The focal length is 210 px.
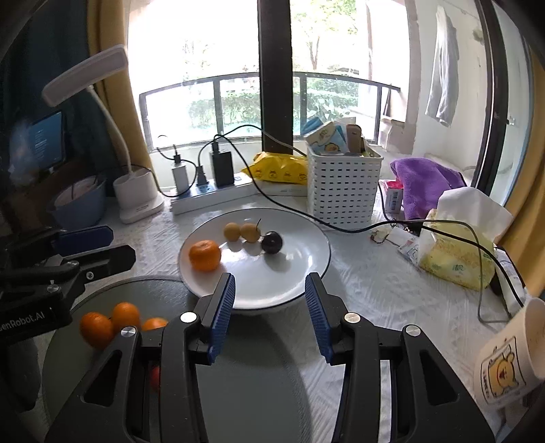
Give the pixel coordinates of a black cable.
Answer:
[352,231]

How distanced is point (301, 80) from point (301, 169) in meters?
1.614

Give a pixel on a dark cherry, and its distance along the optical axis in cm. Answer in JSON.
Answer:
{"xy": [271, 242], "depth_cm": 25.5}

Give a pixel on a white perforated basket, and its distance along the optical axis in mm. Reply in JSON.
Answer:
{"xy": [342, 191], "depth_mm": 268}

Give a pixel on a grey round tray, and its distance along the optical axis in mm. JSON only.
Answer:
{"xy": [252, 375], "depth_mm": 142}

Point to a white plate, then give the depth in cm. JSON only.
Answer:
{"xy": [299, 273], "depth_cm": 23.0}

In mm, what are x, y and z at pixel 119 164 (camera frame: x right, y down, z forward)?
(-355, -138, 389)

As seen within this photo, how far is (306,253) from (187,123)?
1889mm

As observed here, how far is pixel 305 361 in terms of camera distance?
15.2 centimetres

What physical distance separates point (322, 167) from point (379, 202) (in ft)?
0.590

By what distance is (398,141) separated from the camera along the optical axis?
1619mm

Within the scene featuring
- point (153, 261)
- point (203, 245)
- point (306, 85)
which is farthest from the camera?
point (306, 85)

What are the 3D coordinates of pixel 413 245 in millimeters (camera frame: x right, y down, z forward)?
(204, 33, 246)

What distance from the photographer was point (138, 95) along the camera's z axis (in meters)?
1.415

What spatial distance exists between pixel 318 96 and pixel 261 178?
1.681m

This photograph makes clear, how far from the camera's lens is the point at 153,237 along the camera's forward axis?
1.020 feet

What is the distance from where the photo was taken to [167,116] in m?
1.601

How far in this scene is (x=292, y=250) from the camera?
26.5cm

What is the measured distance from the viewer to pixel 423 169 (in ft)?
0.995

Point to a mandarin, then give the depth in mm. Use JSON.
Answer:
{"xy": [204, 254], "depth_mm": 225}

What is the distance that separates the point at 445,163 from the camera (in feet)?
4.778

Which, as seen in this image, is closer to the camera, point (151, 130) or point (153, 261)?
point (153, 261)

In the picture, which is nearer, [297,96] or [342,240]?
[342,240]
